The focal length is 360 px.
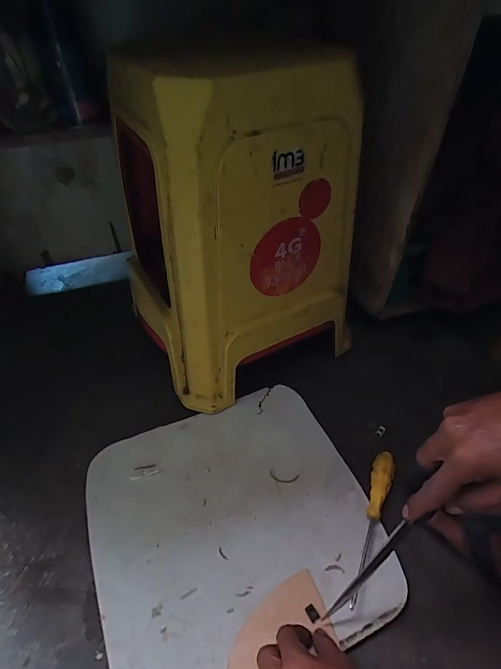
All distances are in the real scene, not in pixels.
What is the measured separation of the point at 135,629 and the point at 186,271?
0.444 meters

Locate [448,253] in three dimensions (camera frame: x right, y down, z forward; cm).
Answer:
(42.2, -17.2, 77.1)

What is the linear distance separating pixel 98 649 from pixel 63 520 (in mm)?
166

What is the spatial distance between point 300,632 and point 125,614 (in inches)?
8.45

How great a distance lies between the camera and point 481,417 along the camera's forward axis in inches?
12.45

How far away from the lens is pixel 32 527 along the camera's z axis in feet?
1.707

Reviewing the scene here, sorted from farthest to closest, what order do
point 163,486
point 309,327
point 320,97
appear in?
point 309,327, point 163,486, point 320,97

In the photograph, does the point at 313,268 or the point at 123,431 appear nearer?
the point at 313,268

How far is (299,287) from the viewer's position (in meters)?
0.564

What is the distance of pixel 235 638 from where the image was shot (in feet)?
1.414

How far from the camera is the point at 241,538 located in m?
0.508

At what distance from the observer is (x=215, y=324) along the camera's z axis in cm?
53.0

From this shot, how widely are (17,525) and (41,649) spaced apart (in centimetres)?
16.0

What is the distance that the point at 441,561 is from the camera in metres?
0.489

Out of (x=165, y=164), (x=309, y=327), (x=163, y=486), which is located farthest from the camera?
(x=309, y=327)

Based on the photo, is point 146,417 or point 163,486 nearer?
point 163,486

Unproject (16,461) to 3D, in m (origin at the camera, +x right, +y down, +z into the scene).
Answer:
(-0.384, 0.208, 0.593)

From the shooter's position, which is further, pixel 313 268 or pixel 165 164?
pixel 313 268

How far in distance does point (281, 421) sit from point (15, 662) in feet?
1.467

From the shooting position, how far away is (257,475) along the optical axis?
22.18 inches

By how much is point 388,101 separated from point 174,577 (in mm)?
769

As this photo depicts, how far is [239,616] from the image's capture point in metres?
0.450

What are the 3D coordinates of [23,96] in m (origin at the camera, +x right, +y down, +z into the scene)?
(-0.341, -0.356, 0.543)
